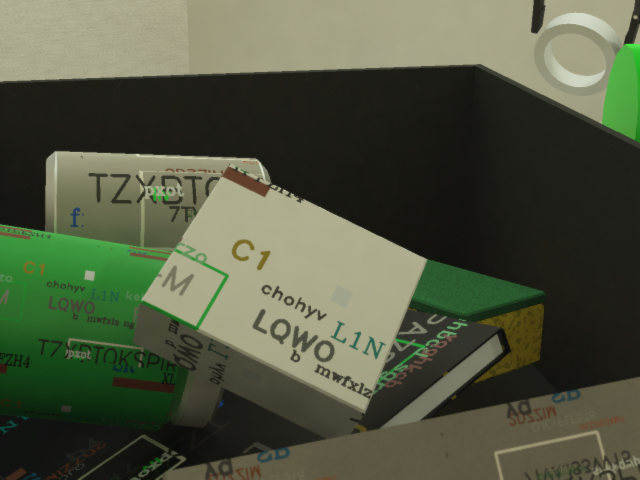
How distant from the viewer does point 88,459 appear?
386 mm

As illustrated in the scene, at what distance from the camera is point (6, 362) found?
32.2 cm

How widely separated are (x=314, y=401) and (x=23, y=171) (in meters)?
0.35

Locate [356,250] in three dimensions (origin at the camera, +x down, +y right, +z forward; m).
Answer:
(0.004, 0.014, 0.339)

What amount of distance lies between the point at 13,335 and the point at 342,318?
0.380 feet

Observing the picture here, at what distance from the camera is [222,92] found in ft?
1.97

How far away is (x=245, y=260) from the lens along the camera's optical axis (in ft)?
1.06

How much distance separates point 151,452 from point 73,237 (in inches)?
3.67

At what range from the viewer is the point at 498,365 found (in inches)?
18.69

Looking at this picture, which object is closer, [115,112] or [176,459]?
[176,459]

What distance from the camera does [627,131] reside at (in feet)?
1.86

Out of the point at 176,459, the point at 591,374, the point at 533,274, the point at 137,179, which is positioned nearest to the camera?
the point at 176,459

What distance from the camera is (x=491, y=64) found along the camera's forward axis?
11.263 feet

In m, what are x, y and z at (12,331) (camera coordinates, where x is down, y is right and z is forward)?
(0.032, -0.108, 0.321)

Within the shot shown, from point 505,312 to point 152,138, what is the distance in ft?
0.87

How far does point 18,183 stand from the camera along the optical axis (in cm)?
59.0

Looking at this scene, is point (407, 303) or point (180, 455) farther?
point (180, 455)

